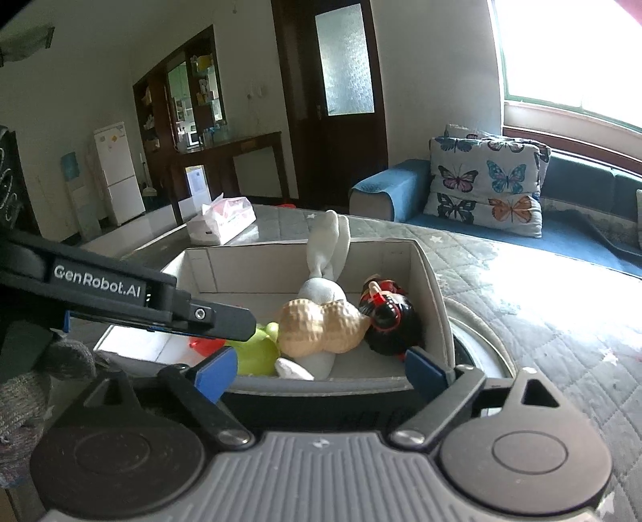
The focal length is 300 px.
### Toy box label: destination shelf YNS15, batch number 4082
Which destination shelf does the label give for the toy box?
The label gives destination shelf YNS15.

### How much larger is the depth of the surface at x=270, y=155 than that of the surface at x=300, y=62 in m?
About 0.48 m

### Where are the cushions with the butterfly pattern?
The butterfly cushions are on the blue sofa.

### Which is at a greater distance from the camera, the surface at x=91, y=151 or the surface at x=259, y=61?
The surface at x=91, y=151

### Which one is more distant from the lens: the surface at x=477, y=200 or the surface at x=87, y=122?
The surface at x=87, y=122

### Verify: the peanut toy seen at x=321, y=327 has smaller depth from the camera than the surface at x=232, y=120.
Yes

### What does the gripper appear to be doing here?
It seems to be picking up toys from, or placing them into, an open box on the table.

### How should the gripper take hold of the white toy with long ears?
Close the jaws gently around its body and lift it straight up so it clears the sides of the box.

